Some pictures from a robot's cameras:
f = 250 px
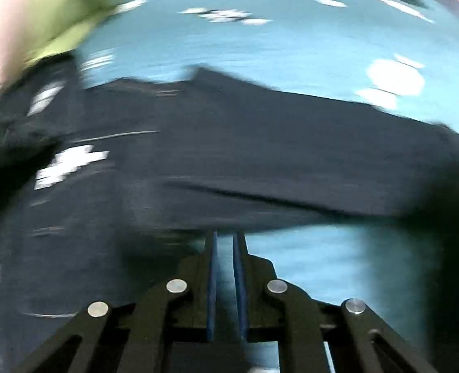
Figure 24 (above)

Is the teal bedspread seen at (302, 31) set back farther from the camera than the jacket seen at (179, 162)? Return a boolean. true
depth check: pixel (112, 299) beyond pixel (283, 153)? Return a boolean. false
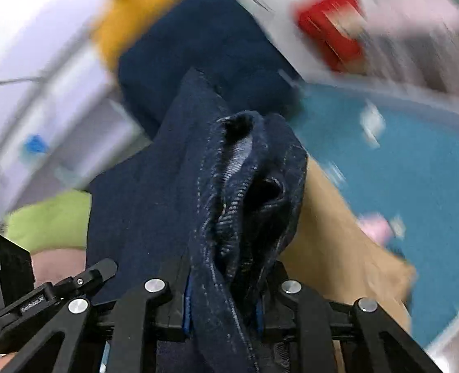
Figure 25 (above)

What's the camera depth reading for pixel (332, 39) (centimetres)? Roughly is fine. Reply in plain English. The depth is 104 centimeters.
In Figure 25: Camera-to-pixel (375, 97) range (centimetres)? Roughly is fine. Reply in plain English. 71 centimeters or so.
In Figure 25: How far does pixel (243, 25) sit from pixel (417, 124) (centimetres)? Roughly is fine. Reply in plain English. Just about 65 centimeters.
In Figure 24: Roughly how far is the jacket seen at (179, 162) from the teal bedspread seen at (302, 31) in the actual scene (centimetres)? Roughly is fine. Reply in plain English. My estimate is 34 centimeters.
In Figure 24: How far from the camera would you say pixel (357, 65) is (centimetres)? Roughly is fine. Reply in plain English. Pixel (357, 65) sits about 31 centimeters away.
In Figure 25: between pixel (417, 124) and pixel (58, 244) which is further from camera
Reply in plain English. That would be pixel (58, 244).
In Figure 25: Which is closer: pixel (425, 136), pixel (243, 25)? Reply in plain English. Pixel (425, 136) is closer.
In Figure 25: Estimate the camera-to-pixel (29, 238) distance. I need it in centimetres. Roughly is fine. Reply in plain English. It's about 76 centimeters away.
